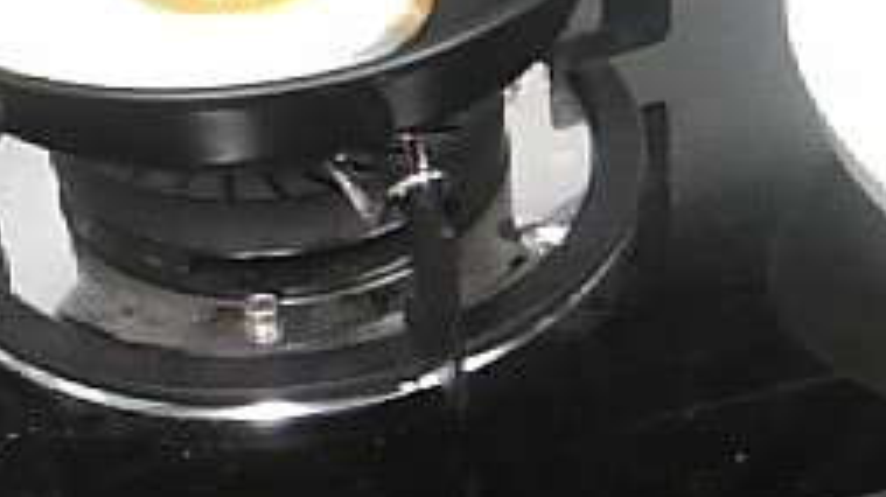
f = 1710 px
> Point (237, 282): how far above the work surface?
18 millimeters
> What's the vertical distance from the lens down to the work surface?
262 millimeters
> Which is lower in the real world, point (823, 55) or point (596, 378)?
Point (596, 378)
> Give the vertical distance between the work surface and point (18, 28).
73 millimeters
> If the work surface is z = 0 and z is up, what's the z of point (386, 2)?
70 millimeters
